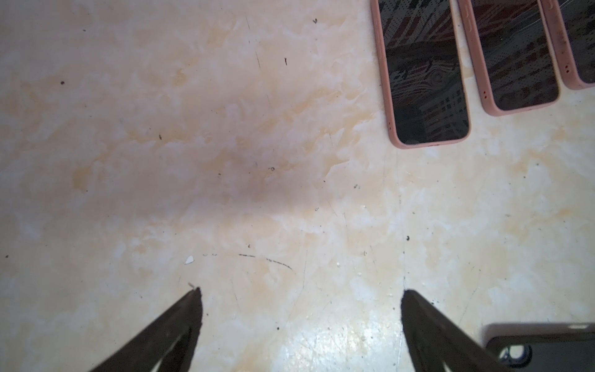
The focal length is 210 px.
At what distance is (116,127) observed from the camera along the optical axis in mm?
181

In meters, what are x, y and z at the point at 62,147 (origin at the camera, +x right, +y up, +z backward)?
(-0.203, 0.029, -0.177)

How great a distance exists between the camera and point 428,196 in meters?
0.196

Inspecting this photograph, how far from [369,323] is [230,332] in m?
0.119

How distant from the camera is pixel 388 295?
186mm

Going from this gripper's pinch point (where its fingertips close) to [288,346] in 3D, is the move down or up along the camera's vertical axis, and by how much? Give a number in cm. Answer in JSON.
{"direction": "down", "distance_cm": 7.7}

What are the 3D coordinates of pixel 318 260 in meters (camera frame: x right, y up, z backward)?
(0.014, -0.063, -0.184)

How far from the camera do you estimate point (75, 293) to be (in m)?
0.169

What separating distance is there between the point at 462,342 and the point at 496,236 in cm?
18.7

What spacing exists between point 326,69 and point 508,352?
0.293 metres

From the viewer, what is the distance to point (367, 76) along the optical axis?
0.201m

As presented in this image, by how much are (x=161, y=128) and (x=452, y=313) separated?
0.987 ft

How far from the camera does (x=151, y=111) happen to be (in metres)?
0.184

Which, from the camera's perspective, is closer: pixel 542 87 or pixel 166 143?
pixel 166 143

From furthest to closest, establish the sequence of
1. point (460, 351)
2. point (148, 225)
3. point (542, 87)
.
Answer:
point (542, 87), point (148, 225), point (460, 351)

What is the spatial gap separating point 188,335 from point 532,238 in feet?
0.947

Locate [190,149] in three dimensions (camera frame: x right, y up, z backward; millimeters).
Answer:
(-98, 28, -184)

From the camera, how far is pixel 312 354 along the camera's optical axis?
0.178 m

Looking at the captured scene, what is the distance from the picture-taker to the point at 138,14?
19.0 centimetres

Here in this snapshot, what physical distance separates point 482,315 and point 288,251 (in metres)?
0.184

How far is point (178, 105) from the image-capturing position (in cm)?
18.6

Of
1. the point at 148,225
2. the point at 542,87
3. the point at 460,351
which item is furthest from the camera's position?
the point at 542,87

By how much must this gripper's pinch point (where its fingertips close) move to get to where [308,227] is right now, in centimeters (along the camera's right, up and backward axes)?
(0.7, 1.5, -9.1)

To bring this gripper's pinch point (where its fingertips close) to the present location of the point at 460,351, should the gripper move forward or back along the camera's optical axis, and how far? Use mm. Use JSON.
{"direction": "back", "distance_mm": 32}

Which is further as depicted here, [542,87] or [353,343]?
[542,87]

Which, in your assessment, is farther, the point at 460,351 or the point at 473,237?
the point at 473,237

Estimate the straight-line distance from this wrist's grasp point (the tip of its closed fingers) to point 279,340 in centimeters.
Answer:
11.2
